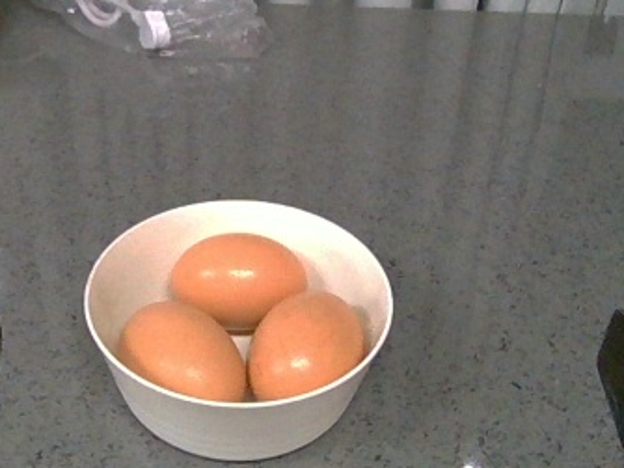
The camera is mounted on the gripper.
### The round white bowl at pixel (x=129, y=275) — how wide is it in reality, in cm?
approximately 11 centimetres

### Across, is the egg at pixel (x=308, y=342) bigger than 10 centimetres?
no

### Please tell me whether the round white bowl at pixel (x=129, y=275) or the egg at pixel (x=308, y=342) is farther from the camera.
the round white bowl

